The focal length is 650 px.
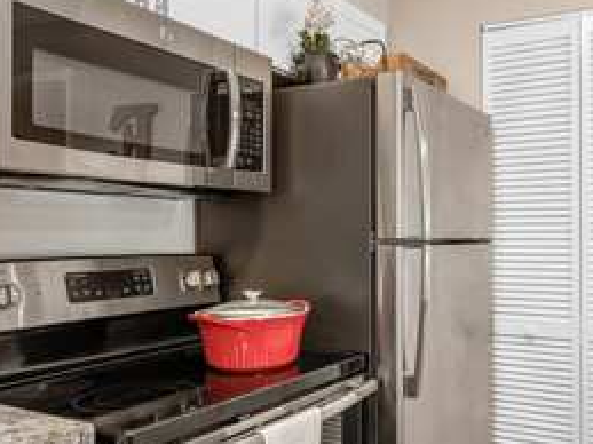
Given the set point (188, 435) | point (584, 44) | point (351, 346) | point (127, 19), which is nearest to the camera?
point (188, 435)

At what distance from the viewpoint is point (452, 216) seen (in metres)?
2.06

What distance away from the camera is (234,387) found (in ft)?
4.76

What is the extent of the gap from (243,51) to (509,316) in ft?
4.65

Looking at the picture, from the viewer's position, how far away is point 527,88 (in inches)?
95.5

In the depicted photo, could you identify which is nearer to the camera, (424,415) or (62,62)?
(62,62)

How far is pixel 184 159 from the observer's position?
5.48 feet

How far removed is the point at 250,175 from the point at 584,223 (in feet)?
4.17

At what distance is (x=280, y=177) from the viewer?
1944 mm

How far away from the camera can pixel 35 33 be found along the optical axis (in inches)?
54.0

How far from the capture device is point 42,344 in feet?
5.48

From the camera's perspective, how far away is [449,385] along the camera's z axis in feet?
6.62

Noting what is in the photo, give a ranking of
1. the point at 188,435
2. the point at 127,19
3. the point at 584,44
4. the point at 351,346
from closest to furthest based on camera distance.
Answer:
the point at 188,435, the point at 127,19, the point at 351,346, the point at 584,44

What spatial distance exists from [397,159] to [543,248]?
3.07 feet

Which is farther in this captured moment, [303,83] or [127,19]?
[303,83]

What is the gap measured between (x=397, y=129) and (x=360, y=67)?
428 millimetres

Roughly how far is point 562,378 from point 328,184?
1221 millimetres

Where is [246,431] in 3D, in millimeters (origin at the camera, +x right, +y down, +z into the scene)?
(-91, 429, 1356)

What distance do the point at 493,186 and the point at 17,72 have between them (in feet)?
5.59

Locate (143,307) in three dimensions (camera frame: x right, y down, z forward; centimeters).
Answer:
(-39, 24, 187)

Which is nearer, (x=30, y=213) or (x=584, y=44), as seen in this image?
(x=30, y=213)

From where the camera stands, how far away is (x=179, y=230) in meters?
2.12

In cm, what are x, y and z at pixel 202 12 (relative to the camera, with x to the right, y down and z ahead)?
(-23, -56, 184)
